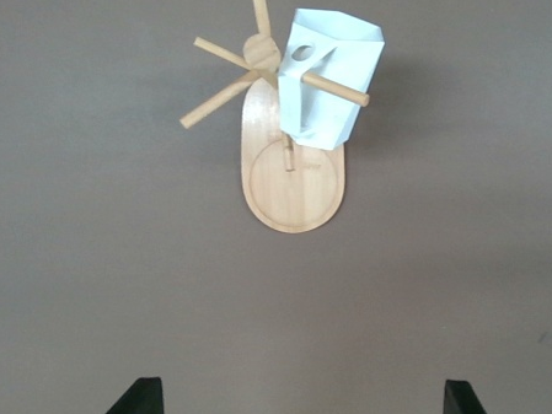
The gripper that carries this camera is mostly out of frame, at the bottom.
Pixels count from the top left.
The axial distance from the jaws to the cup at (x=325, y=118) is 27 centimeters.
